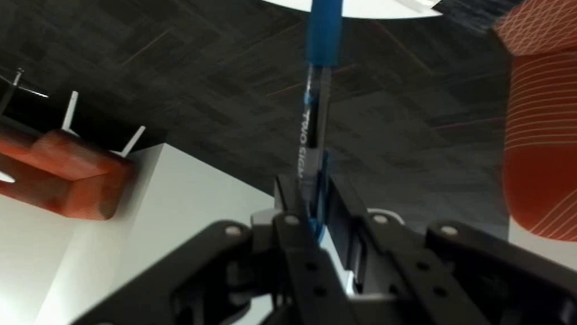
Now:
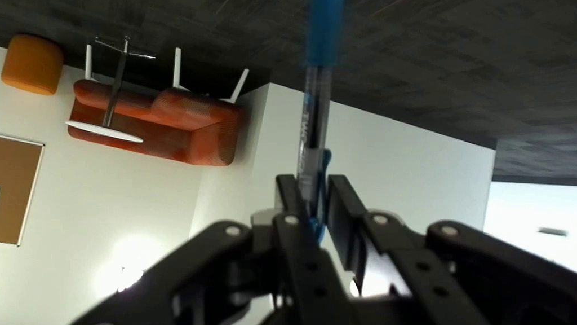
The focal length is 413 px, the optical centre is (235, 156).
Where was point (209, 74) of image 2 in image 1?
[103, 125]
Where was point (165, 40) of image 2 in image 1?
[63, 80]
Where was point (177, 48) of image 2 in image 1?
[75, 91]
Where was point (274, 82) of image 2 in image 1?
[168, 143]
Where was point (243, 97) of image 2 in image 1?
[134, 154]
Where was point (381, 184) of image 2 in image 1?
hidden
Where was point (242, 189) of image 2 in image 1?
[117, 247]
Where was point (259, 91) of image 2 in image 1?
[152, 150]
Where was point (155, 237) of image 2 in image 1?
[3, 296]
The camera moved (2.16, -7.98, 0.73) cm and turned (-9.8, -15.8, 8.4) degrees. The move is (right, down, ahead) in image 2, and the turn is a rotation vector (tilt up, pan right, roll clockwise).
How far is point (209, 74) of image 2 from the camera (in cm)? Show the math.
Same point in image 1: (103, 125)
Lens distortion: small
With the camera's turn undone = (103, 125) rotated by (9.8, 15.8, -8.4) degrees = (211, 67)
Shift in y = 67 - 74 = -7 px, too small to triangulate
Depth ≈ 378.2 cm
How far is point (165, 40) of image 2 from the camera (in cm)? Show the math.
Same point in image 1: (63, 80)
Lens distortion: small
With the camera's turn undone = (63, 80) rotated by (9.8, 15.8, -8.4) degrees = (168, 30)
Shift in y = 30 - 40 = -10 px
Pixels from centre = 30 - 156 = -126 px
Depth = (focal length * move down - pixels from centre * move ahead) / shift = (413 * (-7.98) - (-126) * 0.73) / (-10) = (-3295.74 - (-91.98)) / (-10) = -3203.76 / (-10) = 320.4 cm
